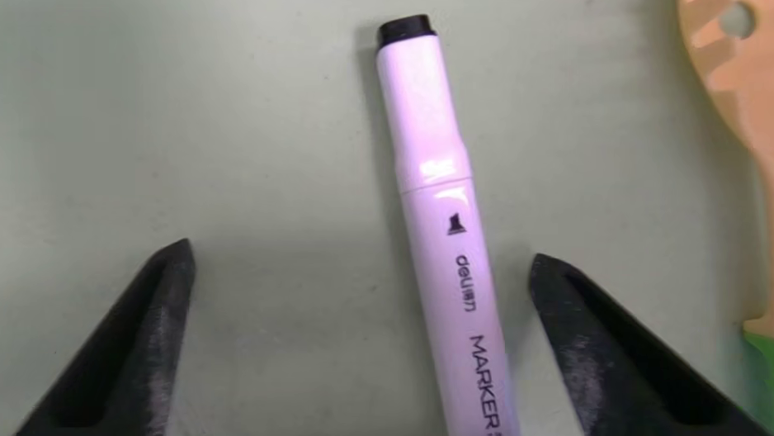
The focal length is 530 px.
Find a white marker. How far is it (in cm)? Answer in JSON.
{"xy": [464, 313], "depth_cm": 11.3}
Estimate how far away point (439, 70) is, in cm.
11.2
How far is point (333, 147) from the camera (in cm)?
12.5
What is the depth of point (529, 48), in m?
0.13
